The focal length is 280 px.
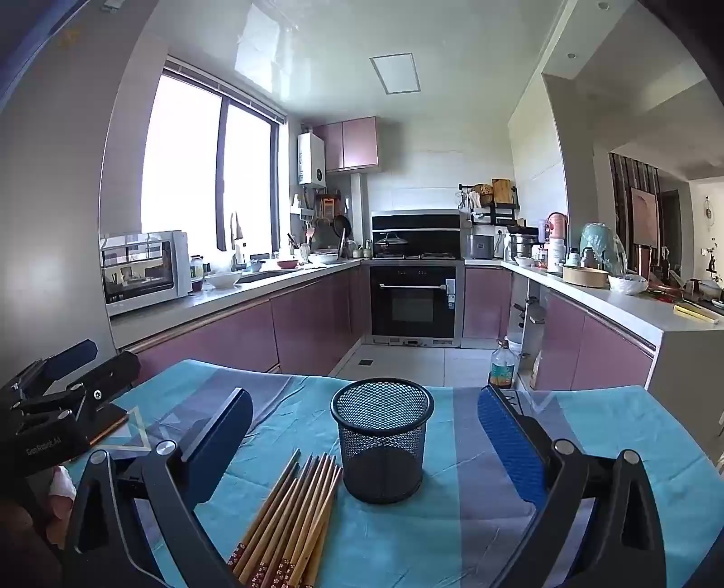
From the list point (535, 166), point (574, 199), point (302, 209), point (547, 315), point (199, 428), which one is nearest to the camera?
point (199, 428)

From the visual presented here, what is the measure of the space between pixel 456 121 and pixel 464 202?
0.94m

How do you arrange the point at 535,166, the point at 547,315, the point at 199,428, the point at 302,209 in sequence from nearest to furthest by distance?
the point at 199,428
the point at 547,315
the point at 535,166
the point at 302,209

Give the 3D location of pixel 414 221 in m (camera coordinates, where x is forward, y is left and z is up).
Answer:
(2.618, -0.500, 0.914)

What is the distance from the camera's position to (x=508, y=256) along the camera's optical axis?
204.6cm

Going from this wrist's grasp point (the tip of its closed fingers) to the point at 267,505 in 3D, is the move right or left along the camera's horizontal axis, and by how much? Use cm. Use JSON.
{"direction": "left", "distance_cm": 9.3}

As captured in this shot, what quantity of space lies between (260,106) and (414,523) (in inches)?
101.39

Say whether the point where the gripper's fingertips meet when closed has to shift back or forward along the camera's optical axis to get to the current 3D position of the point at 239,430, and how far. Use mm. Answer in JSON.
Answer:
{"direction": "back", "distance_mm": 45}

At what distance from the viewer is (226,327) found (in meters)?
0.88

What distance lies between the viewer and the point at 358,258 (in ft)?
8.01

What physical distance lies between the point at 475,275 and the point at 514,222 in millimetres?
867

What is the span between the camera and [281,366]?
49.42 inches

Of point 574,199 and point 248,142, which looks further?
point 248,142

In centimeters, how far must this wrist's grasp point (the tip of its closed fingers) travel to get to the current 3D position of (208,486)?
8.4

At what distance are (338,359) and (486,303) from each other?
131.9cm

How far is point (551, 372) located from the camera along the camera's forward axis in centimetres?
104.0

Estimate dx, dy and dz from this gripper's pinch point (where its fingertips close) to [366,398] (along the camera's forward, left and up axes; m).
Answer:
(0.131, -0.001, -0.045)

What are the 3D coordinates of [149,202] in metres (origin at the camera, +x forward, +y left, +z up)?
(1.086, 1.166, 0.606)

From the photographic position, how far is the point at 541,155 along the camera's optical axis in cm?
152.5

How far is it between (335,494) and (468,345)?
7.619 feet

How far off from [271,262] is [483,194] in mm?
2092

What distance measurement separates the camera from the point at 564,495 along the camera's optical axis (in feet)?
0.14

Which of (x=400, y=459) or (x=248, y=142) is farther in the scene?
(x=248, y=142)

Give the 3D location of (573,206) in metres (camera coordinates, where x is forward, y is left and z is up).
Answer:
(1.268, -1.299, 0.666)

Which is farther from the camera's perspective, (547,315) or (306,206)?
(306,206)

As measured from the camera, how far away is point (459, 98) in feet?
5.96

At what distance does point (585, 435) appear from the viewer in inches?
9.69
